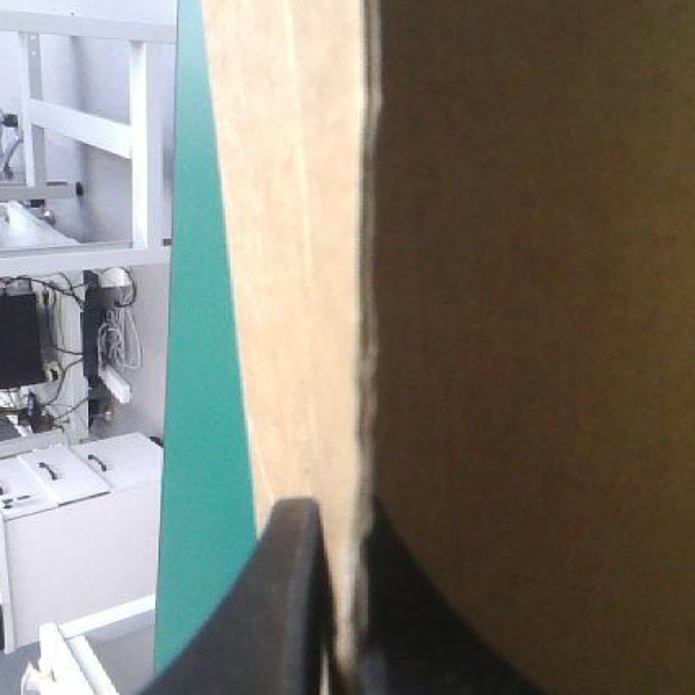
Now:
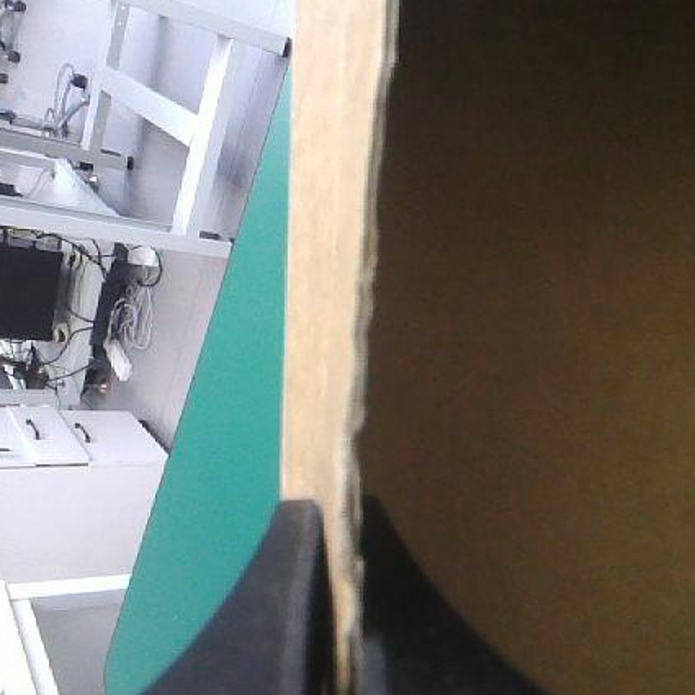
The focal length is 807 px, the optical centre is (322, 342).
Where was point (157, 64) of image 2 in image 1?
[81, 85]
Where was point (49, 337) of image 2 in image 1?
[43, 378]
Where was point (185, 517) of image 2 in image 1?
[191, 520]
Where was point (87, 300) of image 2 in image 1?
[71, 333]
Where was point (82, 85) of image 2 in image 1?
[13, 124]
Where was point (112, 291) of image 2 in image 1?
[92, 319]
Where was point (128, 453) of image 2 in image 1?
[147, 472]
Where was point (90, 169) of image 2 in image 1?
[42, 204]
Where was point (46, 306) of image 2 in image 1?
[32, 349]
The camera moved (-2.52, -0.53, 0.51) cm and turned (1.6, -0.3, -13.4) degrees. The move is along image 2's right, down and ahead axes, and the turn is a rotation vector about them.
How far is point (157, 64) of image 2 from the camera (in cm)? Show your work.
In image 1: (81, 85)
Lens distortion: small
Corrected for the turn = (81, 85) rotated by (-1.6, 0.3, 13.4) degrees = (151, 62)
Parallax in x = 151 - 157 = -6 px, too small to triangulate
Depth by eye ≈ 287.3 cm
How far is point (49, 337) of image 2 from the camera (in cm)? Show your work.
In image 1: (43, 378)
Lens distortion: small
Corrected for the turn = (43, 378) rotated by (-1.6, 0.3, 13.4) degrees = (44, 335)
Parallax in x = 44 - 49 = -5 px, too small to triangulate
Depth by eye ≈ 326.7 cm
